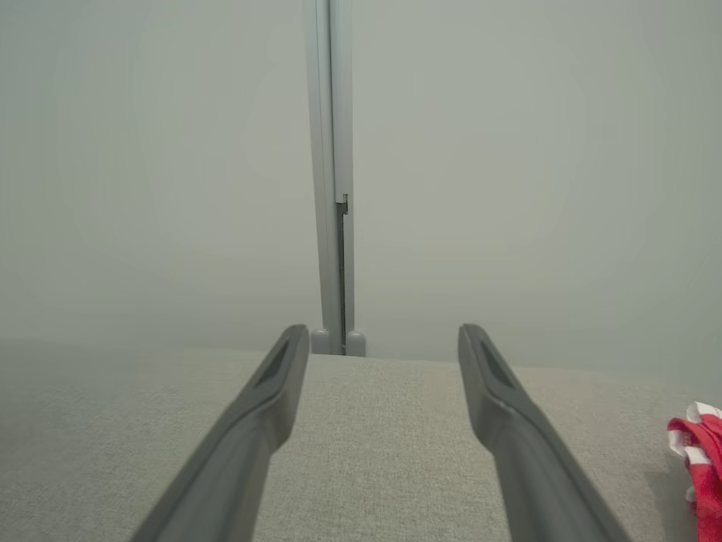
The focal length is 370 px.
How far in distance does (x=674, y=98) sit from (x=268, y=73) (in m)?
0.61

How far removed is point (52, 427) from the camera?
28.4 cm

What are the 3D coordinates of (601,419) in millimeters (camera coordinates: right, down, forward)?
(204, 126, 297)

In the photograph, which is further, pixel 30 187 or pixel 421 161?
pixel 30 187

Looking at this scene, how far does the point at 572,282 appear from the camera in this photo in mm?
628

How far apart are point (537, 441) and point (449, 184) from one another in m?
0.59

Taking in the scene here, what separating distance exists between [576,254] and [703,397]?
323 mm

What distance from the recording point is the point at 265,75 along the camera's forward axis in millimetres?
614

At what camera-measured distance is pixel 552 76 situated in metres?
0.55

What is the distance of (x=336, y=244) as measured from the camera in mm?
686

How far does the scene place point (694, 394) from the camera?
332mm

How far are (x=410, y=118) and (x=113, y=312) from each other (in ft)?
2.32

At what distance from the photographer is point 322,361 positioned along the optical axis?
1.295 feet

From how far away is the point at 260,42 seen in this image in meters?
0.60

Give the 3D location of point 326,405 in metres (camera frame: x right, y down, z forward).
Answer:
(-0.030, 0.115, 0.312)

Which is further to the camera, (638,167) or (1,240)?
(1,240)

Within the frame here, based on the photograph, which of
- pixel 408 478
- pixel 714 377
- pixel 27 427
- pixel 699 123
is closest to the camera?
pixel 408 478

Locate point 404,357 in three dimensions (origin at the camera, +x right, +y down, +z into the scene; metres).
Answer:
(0.086, 0.172, 0.720)

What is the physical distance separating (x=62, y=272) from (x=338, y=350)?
1.933 ft

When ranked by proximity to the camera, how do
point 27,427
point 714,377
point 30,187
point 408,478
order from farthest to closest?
point 30,187 > point 714,377 > point 27,427 > point 408,478

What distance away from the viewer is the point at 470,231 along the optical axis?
0.63 m

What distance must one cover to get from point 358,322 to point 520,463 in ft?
2.16

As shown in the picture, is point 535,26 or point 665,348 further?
point 665,348
